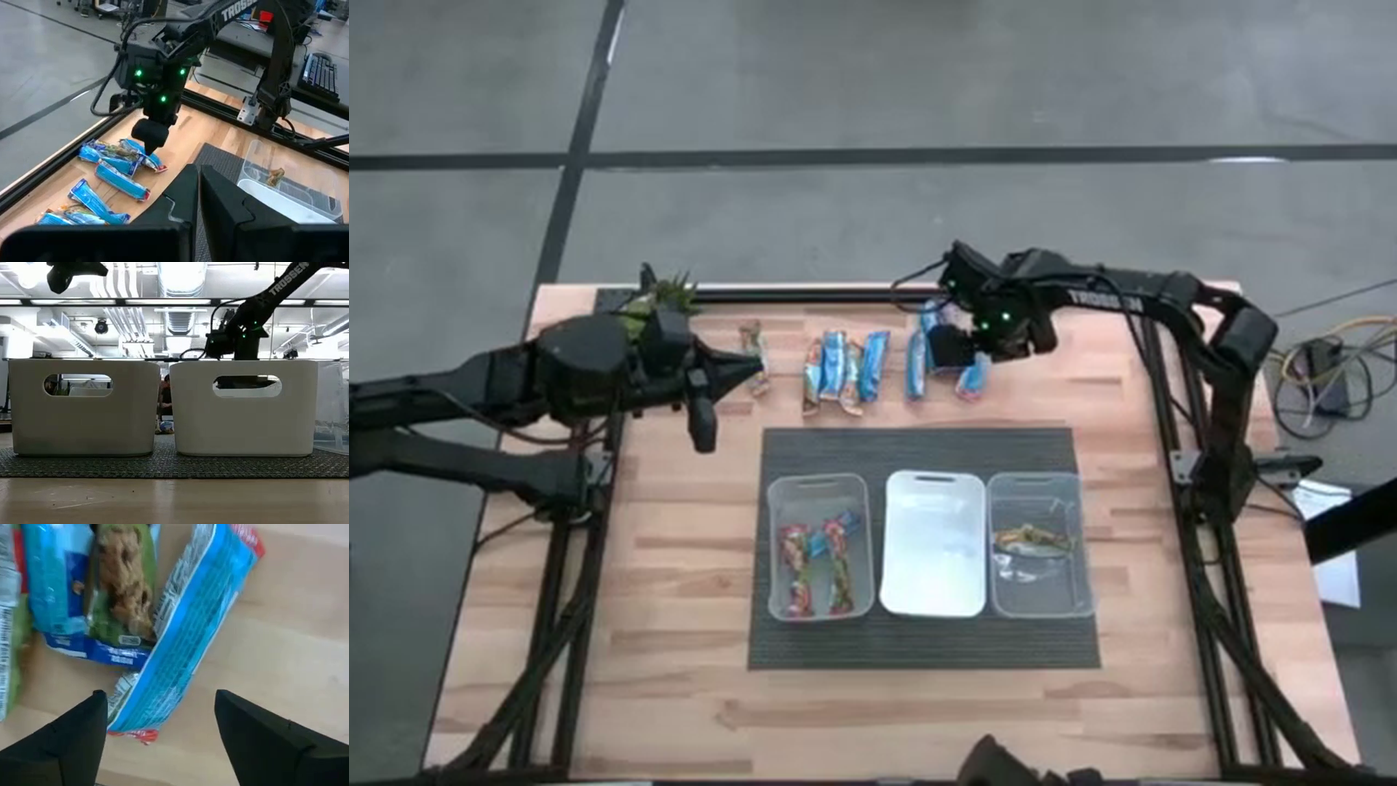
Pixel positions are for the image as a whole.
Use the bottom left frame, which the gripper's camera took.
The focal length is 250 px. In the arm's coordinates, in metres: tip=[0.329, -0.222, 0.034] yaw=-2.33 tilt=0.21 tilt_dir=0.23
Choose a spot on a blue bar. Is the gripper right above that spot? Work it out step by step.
Blue bar: pixel (181, 639)
Going straight down, the gripper lands at: (171, 687)
Error right in the image ≈ 0.003 m
Error up in the image ≈ 0.025 m
Image right, in the arm's axes = (cos(yaw), sin(yaw)) = (cos(-2.33), sin(-2.33)) = (-0.688, -0.725)
Image up, in the arm's axes = (-sin(yaw), cos(yaw)) = (0.725, -0.688)
Move = error right * image right + error up * image up = 0.003 * (-0.688, -0.725) + 0.025 * (0.725, -0.688) = (0.016, -0.019) m
Goal = tip + move = (0.329, -0.222) + (0.016, -0.019) = (0.345, -0.241) m
Length of the move = sqrt(0.016^2 + (-0.019)^2) = 0.025 m
Lined up (within 0.02 m)? 0.025 >= 0.02, so no
